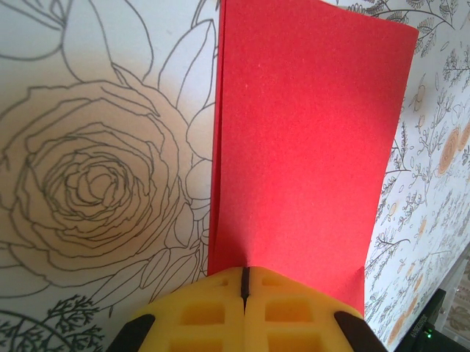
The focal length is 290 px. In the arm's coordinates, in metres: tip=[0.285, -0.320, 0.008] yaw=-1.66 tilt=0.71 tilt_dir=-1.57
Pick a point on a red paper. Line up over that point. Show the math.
Red paper: pixel (313, 72)
Going straight down, the gripper lands at: (241, 279)
Error right in the image ~ 0.030 m
Error up in the image ~ 0.063 m
Image right, in the arm's axes = (cos(yaw), sin(yaw)) = (cos(-1.66), sin(-1.66)) = (-0.089, -0.996)
Image up, in the arm's axes = (-sin(yaw), cos(yaw)) = (0.996, -0.089)
Move = error right * image right + error up * image up = 0.030 * (-0.089, -0.996) + 0.063 * (0.996, -0.089) = (0.060, -0.035) m
Goal = tip + move = (0.285, -0.320) + (0.060, -0.035) = (0.345, -0.355) m
Distance to move = sqrt(0.060**2 + (-0.035)**2) = 0.069 m
Lined up already (within 0.02 m)? 0.069 >= 0.02, so no
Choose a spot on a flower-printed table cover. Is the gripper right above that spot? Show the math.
Flower-printed table cover: pixel (108, 81)
Going straight down, the gripper lands at: (241, 279)
Error right in the image ~ -0.031 m
Error up in the image ~ 0.065 m
Image right, in the arm's axes = (cos(yaw), sin(yaw)) = (cos(-1.66), sin(-1.66)) = (-0.089, -0.996)
Image up, in the arm's axes = (-sin(yaw), cos(yaw)) = (0.996, -0.089)
Move = error right * image right + error up * image up = -0.031 * (-0.089, -0.996) + 0.065 * (0.996, -0.089) = (0.067, 0.025) m
Goal = tip + move = (0.285, -0.320) + (0.067, 0.025) = (0.352, -0.295) m
Distance to move = sqrt(0.067**2 + 0.025**2) = 0.072 m
Lined up (within 0.02 m)? 0.072 >= 0.02, so no
